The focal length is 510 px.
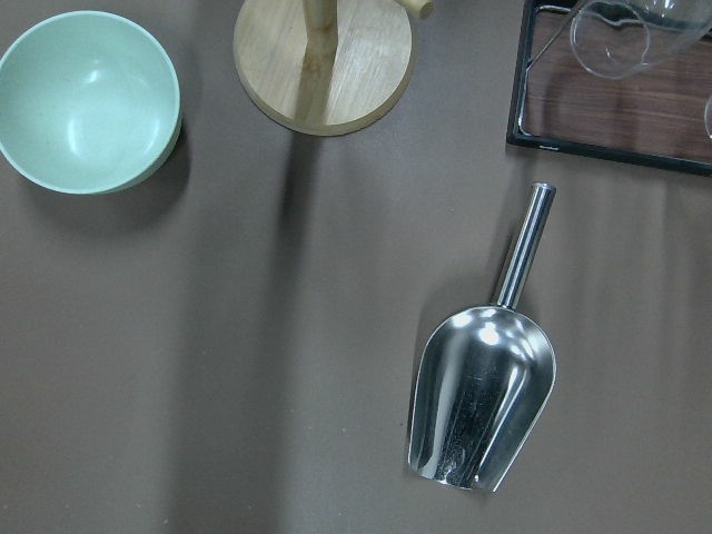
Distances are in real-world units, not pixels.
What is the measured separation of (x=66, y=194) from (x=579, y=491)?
472mm

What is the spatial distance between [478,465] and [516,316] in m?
0.117

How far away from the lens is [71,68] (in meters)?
0.397

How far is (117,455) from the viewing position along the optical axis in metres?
0.398

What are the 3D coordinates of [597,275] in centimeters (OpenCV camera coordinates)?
(19.6, 0.8, 42.0)

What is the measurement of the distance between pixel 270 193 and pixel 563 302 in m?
0.254

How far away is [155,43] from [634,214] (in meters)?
0.396

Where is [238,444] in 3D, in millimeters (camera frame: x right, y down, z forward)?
(-93, 140, 401)

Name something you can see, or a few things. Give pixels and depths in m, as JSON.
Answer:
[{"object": "metal scoop", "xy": [485, 406], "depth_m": 0.383}]

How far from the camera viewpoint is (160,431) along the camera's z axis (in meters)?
0.400

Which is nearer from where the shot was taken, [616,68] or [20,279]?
[616,68]

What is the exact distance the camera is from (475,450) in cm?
38.6

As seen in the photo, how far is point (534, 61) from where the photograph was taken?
41.8 centimetres

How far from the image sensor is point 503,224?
421 millimetres

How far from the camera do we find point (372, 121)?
423 millimetres

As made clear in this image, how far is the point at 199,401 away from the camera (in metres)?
0.403
